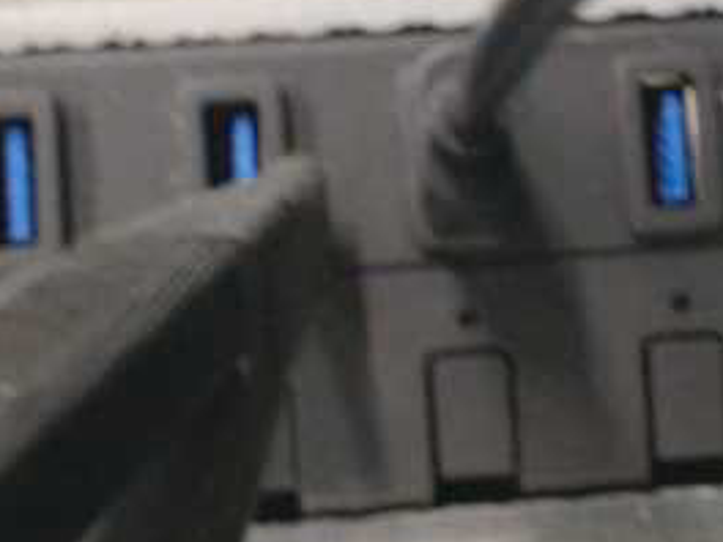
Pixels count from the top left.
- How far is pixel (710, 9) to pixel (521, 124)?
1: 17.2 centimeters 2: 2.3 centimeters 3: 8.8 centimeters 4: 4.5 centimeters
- 2
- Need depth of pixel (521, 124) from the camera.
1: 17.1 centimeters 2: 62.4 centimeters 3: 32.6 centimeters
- 1
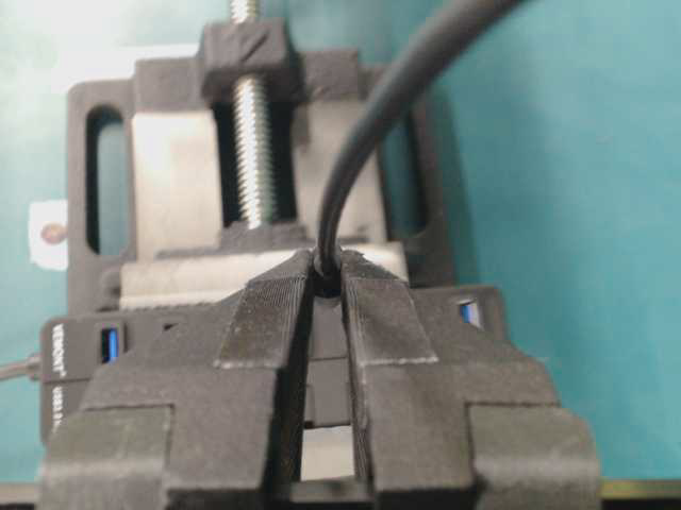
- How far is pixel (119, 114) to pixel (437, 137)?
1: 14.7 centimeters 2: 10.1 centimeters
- 1
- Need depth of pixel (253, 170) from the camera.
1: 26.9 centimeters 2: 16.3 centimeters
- 1
